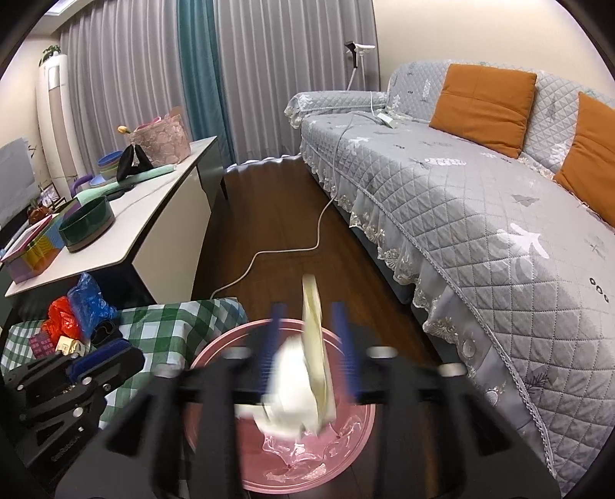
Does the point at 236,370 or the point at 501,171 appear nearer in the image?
the point at 236,370

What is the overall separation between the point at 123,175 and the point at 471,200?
898 mm

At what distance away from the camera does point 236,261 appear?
90.0 centimetres

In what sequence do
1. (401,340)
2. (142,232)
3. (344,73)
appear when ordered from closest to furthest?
1. (142,232)
2. (401,340)
3. (344,73)

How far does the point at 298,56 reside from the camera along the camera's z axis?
1.518m

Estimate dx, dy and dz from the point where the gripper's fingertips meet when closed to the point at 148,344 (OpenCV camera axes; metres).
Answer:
(-0.229, 0.096, 0.136)

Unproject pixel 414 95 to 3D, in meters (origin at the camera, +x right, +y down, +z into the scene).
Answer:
(0.662, -0.972, 1.115)

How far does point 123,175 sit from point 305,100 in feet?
3.946

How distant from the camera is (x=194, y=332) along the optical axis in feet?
1.022

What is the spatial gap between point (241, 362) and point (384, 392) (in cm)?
5.0

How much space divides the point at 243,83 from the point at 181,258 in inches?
72.03

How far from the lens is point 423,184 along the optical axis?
40.1cm

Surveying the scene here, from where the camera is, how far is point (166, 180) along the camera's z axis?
56.0 cm

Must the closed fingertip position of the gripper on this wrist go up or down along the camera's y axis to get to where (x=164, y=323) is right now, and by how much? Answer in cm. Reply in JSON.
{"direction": "down", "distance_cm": 7.1}

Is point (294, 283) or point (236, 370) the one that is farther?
point (294, 283)

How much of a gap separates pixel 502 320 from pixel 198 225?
0.802 metres

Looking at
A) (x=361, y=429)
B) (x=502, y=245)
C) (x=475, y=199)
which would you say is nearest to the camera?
(x=361, y=429)

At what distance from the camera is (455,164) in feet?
1.447

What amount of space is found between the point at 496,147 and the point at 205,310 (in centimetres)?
99.9

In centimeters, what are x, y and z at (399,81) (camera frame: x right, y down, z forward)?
(63.2, -117.8, 122.0)

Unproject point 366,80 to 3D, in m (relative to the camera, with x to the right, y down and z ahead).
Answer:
(0.525, -1.517, 1.626)

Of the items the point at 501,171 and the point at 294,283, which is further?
the point at 294,283

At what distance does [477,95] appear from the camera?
60.4 centimetres

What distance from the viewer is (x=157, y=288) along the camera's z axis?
1.195ft

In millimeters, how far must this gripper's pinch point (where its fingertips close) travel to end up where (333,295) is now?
610

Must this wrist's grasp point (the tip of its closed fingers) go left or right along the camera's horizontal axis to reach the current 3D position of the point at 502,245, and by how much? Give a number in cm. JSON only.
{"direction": "right", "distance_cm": 26.6}

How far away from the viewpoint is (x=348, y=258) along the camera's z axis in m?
0.857
